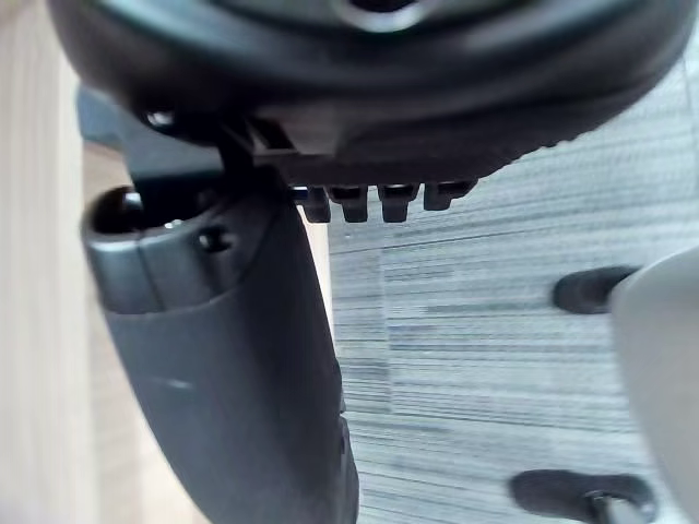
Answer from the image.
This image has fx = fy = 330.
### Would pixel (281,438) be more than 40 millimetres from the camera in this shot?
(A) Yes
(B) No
A

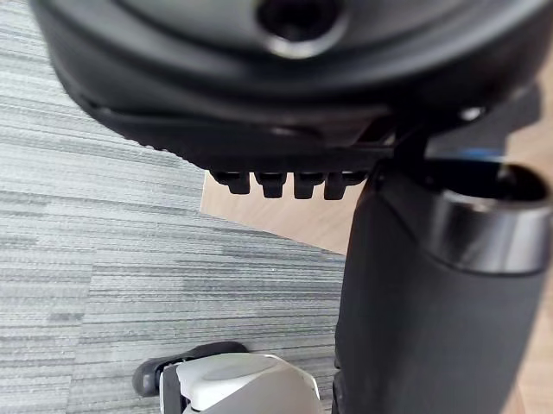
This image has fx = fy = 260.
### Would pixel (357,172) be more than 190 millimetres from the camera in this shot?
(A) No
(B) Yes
A

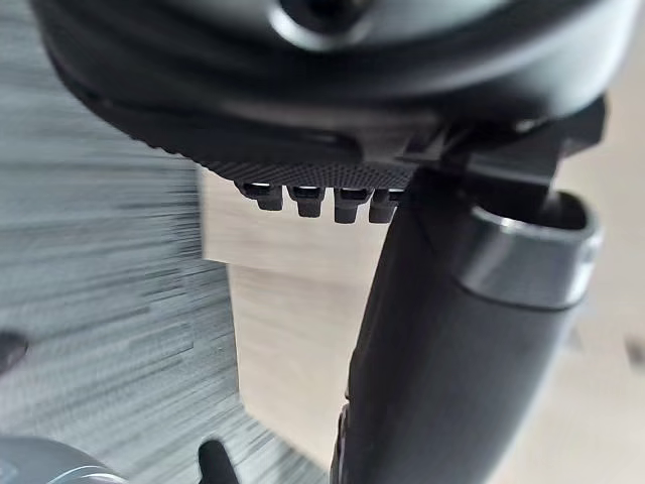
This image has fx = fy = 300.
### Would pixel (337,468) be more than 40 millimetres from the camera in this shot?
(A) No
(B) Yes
B

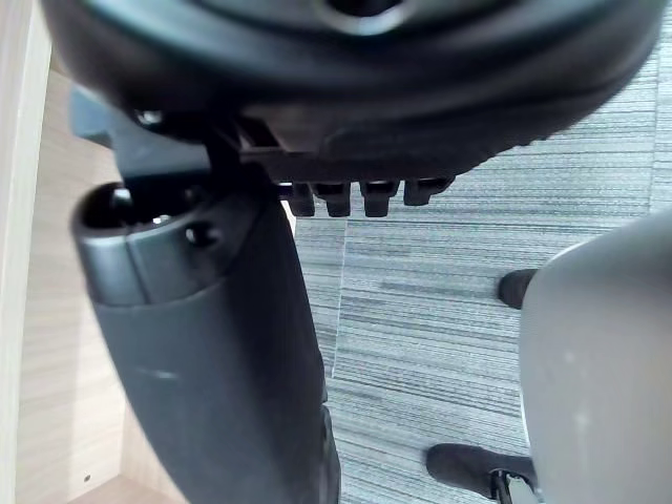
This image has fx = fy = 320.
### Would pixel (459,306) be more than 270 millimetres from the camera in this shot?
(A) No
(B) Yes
B

